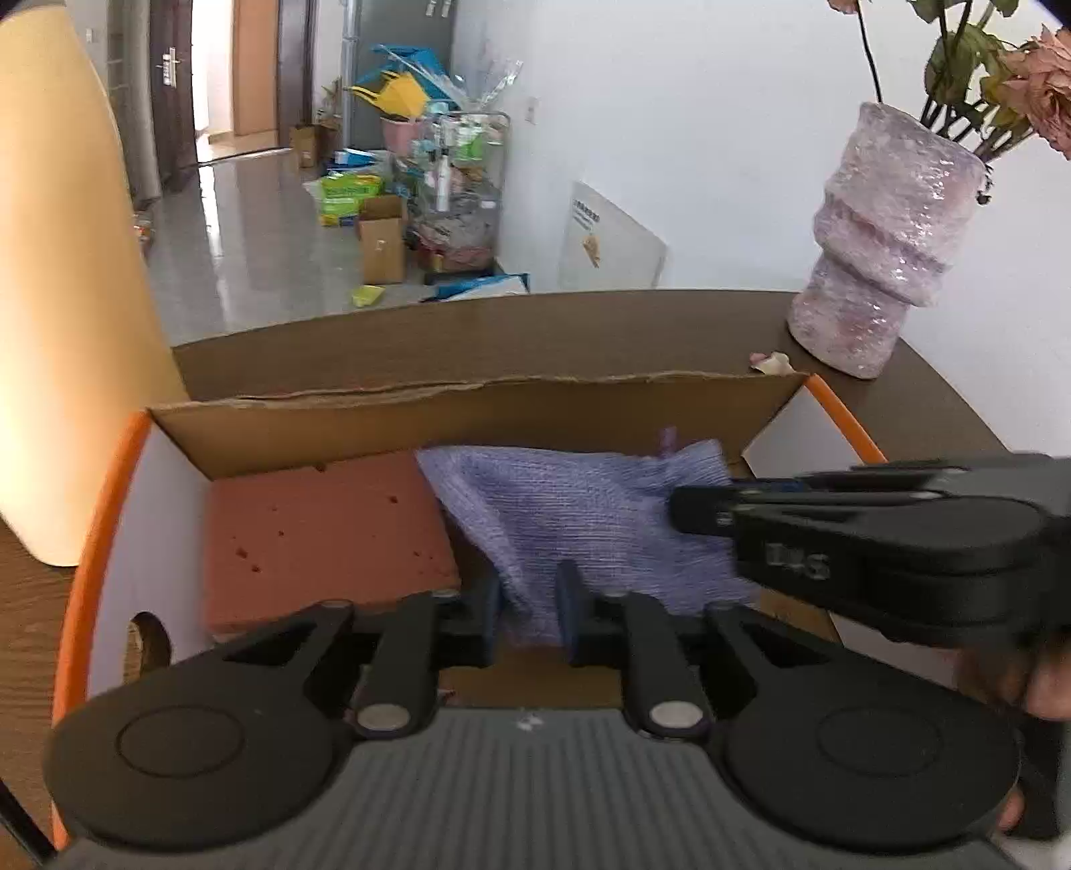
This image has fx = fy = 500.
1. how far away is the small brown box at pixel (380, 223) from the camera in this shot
165.9 cm
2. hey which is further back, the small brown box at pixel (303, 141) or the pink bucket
The small brown box
